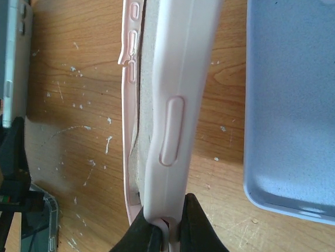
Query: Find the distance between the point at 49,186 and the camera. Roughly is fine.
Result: 0.29 m
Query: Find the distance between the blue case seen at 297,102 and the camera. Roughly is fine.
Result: 0.14 m
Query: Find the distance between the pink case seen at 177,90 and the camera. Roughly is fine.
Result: 0.05 m
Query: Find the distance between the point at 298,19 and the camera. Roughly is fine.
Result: 0.13 m
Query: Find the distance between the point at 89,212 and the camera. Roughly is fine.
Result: 0.25 m
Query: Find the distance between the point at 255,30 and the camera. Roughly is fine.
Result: 0.15 m
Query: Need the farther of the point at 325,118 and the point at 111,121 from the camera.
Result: The point at 111,121
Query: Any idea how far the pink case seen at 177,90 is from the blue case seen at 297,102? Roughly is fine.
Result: 0.12 m
